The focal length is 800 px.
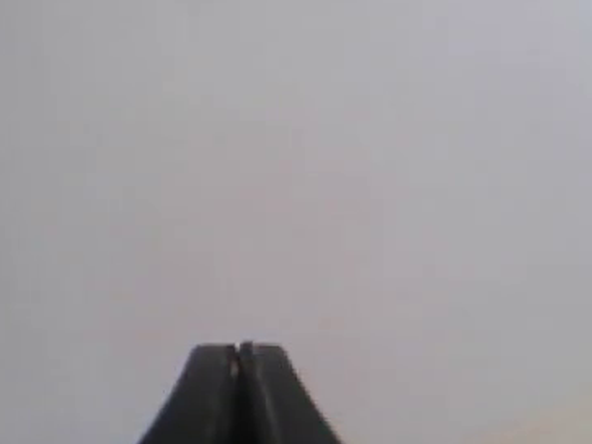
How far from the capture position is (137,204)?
0.60 m

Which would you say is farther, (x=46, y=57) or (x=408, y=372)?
(x=408, y=372)

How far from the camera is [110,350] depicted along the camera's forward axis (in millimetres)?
612

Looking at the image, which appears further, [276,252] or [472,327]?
[472,327]

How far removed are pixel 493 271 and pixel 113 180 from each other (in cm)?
40.4

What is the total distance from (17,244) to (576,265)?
1.906 ft

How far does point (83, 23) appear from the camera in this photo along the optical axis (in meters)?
0.56

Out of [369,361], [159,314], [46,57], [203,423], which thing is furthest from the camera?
[369,361]

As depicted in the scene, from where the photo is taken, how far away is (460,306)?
0.80m

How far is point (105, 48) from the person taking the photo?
566 mm

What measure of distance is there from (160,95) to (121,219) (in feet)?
0.32

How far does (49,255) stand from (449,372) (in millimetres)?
418

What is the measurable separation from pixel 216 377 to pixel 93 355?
529 mm

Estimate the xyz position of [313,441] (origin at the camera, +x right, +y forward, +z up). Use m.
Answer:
(0.002, 0.089, -0.024)

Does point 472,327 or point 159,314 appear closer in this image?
point 159,314

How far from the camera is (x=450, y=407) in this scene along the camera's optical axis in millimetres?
813

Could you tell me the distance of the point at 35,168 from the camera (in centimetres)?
55.6

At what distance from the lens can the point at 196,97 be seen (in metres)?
0.61

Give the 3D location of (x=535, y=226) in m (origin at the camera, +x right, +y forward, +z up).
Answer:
(0.239, 0.829, -0.003)

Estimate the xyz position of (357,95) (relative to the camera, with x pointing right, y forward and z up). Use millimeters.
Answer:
(53, 689, 108)

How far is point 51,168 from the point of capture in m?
0.56

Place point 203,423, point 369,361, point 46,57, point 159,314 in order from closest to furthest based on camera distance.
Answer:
1. point 203,423
2. point 46,57
3. point 159,314
4. point 369,361

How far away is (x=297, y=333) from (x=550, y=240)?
30.3 cm
